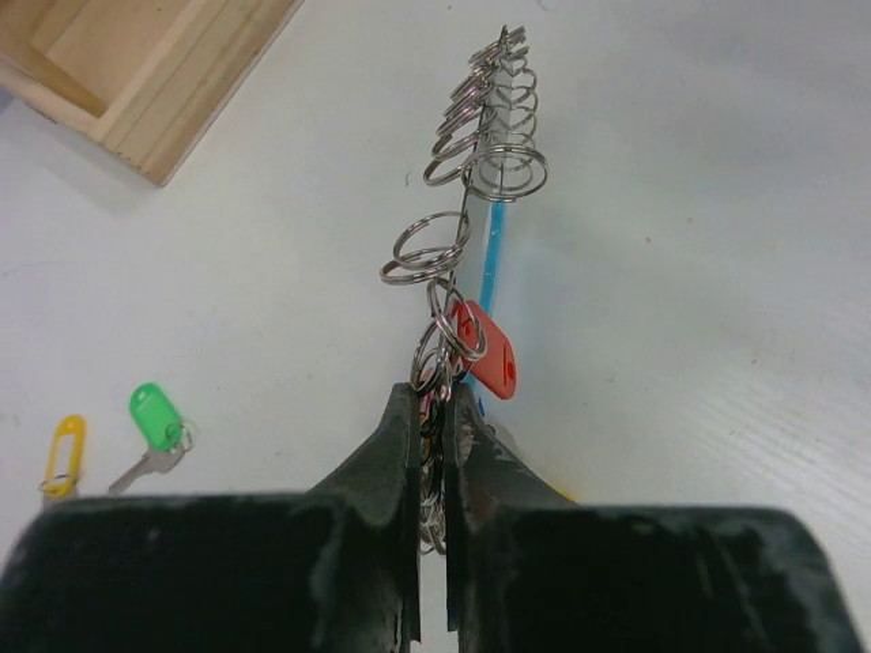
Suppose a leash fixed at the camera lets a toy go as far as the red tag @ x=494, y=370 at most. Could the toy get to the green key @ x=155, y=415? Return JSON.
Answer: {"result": "no"}
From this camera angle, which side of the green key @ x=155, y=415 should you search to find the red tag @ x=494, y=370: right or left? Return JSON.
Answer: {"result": "right"}
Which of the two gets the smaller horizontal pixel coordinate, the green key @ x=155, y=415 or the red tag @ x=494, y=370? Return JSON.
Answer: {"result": "the green key"}
